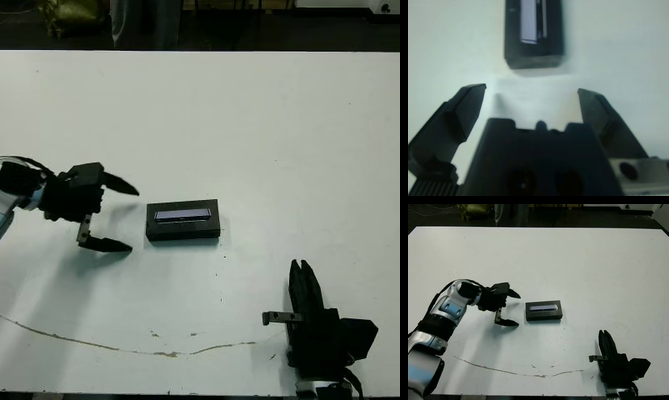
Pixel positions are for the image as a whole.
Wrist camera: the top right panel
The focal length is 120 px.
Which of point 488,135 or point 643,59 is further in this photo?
point 643,59

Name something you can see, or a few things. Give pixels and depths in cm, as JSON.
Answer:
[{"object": "lid", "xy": [533, 33], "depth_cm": 12.1}]

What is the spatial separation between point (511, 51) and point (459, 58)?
77 mm

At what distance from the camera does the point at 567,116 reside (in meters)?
0.122

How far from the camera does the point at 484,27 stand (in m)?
0.154

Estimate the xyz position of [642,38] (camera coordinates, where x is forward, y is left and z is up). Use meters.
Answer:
(0.125, -0.118, 0.065)

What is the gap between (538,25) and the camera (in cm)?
12.2

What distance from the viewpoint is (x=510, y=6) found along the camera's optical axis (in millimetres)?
128

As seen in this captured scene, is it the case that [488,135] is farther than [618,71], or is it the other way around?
[618,71]

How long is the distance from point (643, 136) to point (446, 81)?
21.8 cm

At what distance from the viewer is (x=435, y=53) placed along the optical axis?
0.514ft

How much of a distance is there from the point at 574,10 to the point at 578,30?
2.6cm

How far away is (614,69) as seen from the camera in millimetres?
124

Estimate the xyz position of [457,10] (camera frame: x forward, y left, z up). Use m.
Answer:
(0.165, 0.105, 0.123)

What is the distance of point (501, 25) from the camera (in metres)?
0.153

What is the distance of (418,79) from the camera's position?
15.3cm

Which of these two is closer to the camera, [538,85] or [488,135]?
[488,135]

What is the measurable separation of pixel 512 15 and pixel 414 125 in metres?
0.172
